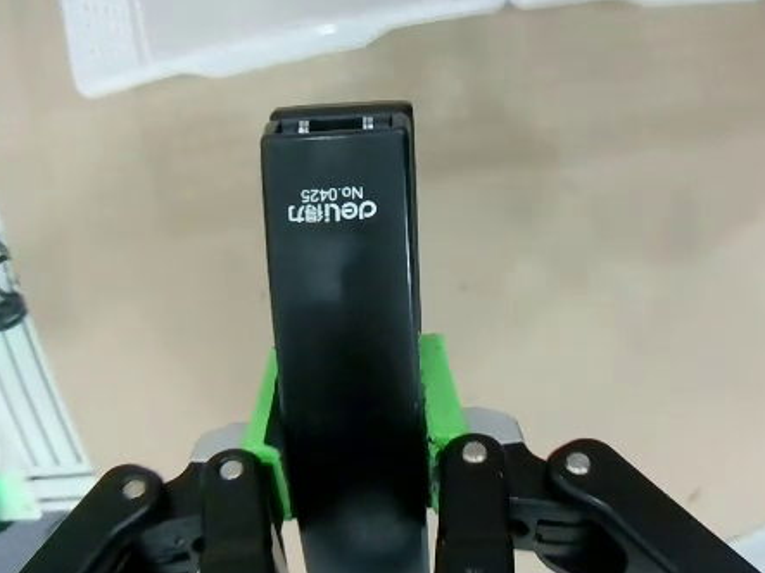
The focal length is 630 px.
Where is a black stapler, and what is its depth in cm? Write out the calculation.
Location: (344, 320)
Endpoints: (276, 361), (419, 353)
Apparent size = sqrt((419 - 276)^2 + (361 - 353)^2) = 143 px
True size: about 2.6 cm
Depth = focal length * true size / apparent size = 630 * 2.6 / 143 = 11.5 cm
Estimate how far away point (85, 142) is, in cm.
34.4
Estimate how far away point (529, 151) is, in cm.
37.3
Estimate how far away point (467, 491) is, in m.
0.093
